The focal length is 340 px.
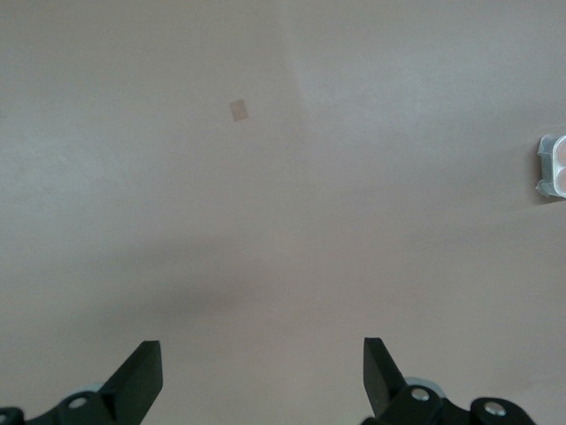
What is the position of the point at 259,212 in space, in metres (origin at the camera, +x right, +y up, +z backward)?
(-0.043, 0.006, -0.560)

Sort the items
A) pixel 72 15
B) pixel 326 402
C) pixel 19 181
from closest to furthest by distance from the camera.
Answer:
pixel 72 15, pixel 19 181, pixel 326 402

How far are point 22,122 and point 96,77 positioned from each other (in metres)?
0.136

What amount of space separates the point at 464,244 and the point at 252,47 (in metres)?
0.473

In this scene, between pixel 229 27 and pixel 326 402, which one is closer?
pixel 229 27

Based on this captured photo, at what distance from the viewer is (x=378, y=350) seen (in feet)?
0.436

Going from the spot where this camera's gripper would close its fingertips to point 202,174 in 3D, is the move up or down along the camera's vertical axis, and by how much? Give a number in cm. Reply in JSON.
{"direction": "up", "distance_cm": 12.8}

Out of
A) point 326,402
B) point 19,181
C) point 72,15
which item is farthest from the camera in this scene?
point 326,402

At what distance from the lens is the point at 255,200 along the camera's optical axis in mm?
557

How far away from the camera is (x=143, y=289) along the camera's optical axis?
571mm

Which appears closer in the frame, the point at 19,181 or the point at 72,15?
the point at 72,15

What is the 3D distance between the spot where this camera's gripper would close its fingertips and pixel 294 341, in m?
0.459

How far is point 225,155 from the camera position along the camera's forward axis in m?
0.544

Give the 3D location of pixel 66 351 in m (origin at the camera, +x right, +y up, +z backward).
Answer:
(-0.376, -0.233, -0.583)

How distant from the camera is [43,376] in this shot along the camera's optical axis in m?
0.588

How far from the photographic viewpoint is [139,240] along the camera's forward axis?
55.9cm

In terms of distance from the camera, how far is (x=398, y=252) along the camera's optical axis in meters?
0.579

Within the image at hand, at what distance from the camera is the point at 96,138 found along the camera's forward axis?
1.747ft

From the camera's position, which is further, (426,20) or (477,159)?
(477,159)

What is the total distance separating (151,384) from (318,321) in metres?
0.476

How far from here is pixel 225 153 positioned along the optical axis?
0.544 metres

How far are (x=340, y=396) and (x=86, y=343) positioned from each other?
0.455 m

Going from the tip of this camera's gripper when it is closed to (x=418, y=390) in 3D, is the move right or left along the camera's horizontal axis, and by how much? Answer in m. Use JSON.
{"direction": "right", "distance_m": 0.051}

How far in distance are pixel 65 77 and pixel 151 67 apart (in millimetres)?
131

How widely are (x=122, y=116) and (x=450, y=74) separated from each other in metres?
0.519

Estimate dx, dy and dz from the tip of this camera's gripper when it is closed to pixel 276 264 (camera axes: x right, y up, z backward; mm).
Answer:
(-5, -18, -410)

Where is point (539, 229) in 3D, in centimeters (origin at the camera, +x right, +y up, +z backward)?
(43.4, -2.3, -58.1)
